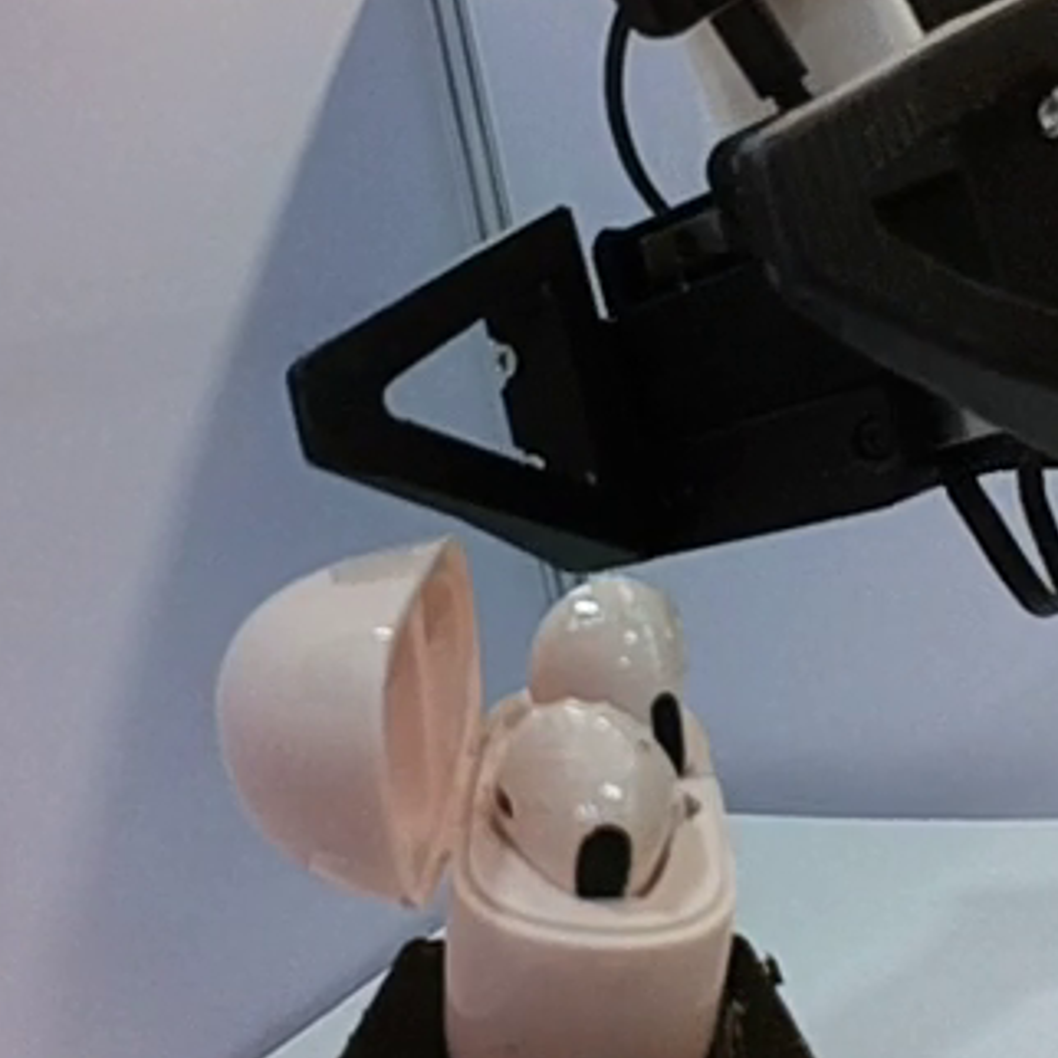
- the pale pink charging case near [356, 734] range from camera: 7.5 centimeters
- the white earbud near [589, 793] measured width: 1.3 centimeters
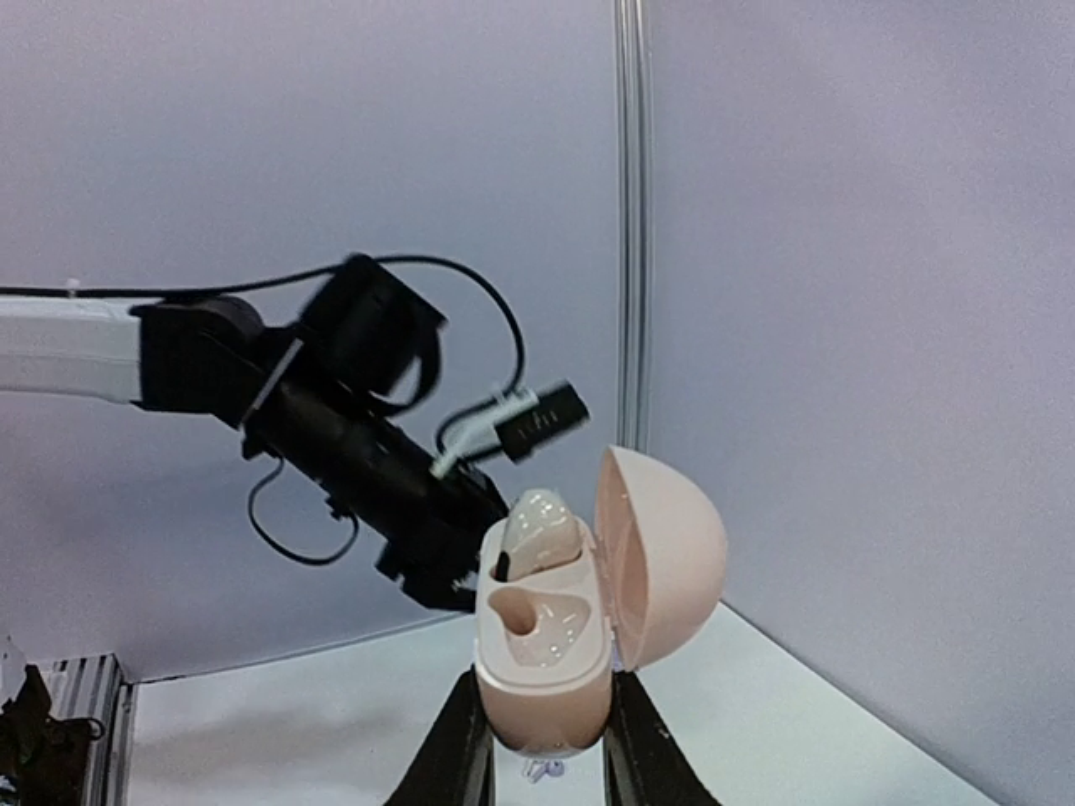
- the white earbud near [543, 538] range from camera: 9.0 centimeters
